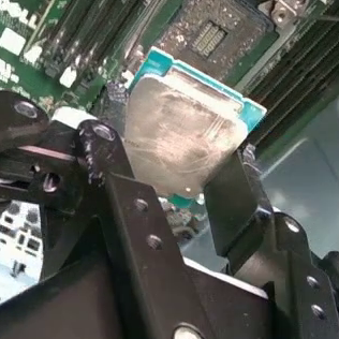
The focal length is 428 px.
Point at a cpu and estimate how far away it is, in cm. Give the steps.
Position in the image: (180, 138)
Opposite edges: (127, 102), (225, 158)
Span in pixels = √((225 - 127)² + (158 - 102)²) = 113 px
Real span ≈ 3.9 cm
Depth = focal length × real span / span in pixels = 428 × 3.9 / 113 = 14.8 cm
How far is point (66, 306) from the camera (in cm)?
6.6
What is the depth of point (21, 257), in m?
0.256
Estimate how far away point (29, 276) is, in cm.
25.2
